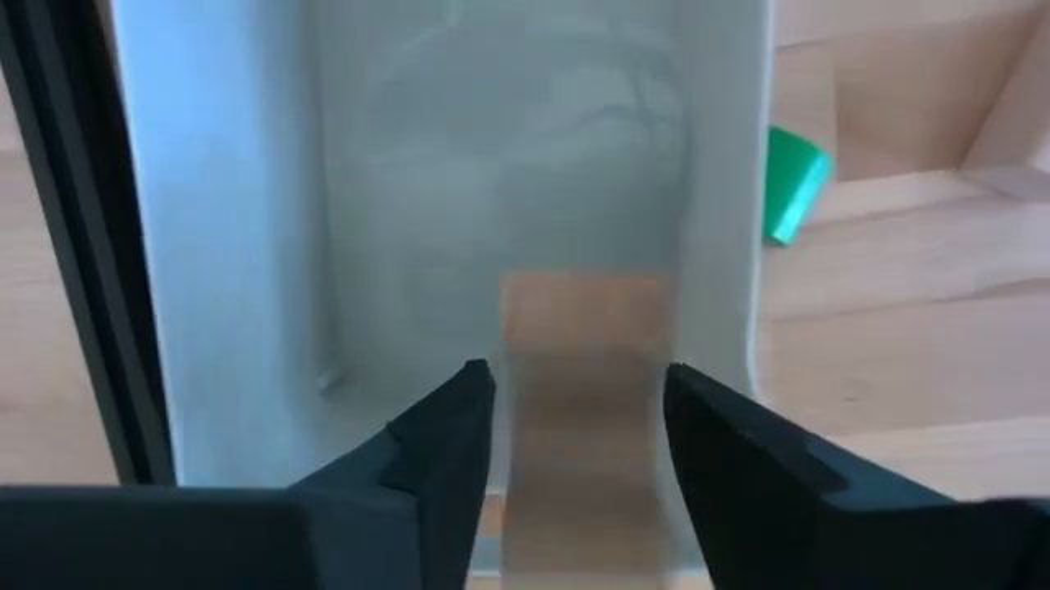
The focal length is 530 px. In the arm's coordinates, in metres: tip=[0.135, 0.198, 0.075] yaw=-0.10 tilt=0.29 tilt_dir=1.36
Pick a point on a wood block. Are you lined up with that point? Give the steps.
Wood block: at (1008, 163)
Going straight down, the gripper lands at: (551, 338)
Gap right in the picture ≈ 0.138 m
Gap up in the picture ≈ 0.059 m
Picture right, in the arm's axes = (cos(yaw), sin(yaw)) = (cos(-0.10), sin(-0.10)) = (0.995, -0.100)
Picture up, in the arm's axes = (-sin(yaw), cos(yaw)) = (0.100, 0.995)
Move = gap right · picture right + gap up · picture up = 0.138 · (0.995, -0.100) + 0.059 · (0.100, 0.995) = (0.143, 0.045) m
Goal = tip + move = (0.135, 0.198) + (0.143, 0.045) = (0.278, 0.243) m
Distance to move = √(0.143² + 0.045²) = 0.150 m
Lined up (within 0.02 m)? 0.150 ≥ 0.02, so no
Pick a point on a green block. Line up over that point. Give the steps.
Green block: at (799, 166)
Going straight down, the gripper lands at: (551, 338)
Gap right in the picture ≈ 0.077 m
Gap up in the picture ≈ 0.059 m
Picture right, in the arm's axes = (cos(yaw), sin(yaw)) = (cos(-0.10), sin(-0.10)) = (0.995, -0.100)
Picture up, in the arm's axes = (-sin(yaw), cos(yaw)) = (0.100, 0.995)
Move = gap right · picture right + gap up · picture up = 0.077 · (0.995, -0.100) + 0.059 · (0.100, 0.995) = (0.083, 0.051) m
Goal = tip + move = (0.135, 0.198) + (0.083, 0.051) = (0.218, 0.249) m
Distance to move = √(0.083² + 0.051²) = 0.097 m
Lined up before moving (within 0.02 m)? 0.097 ≥ 0.02, so no
